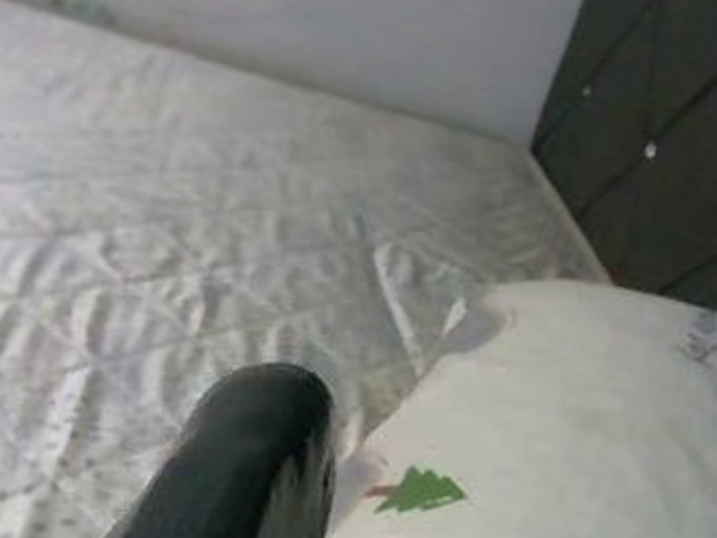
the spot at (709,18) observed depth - 103.8 centimetres.
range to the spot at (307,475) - 9.1 centimetres.
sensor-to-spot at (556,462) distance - 47.4 centimetres.
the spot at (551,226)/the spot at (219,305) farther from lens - The spot at (551,226).
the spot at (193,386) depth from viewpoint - 71.3 centimetres.
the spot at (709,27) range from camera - 103.4 centimetres.
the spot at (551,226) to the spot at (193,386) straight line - 67.8 centimetres.
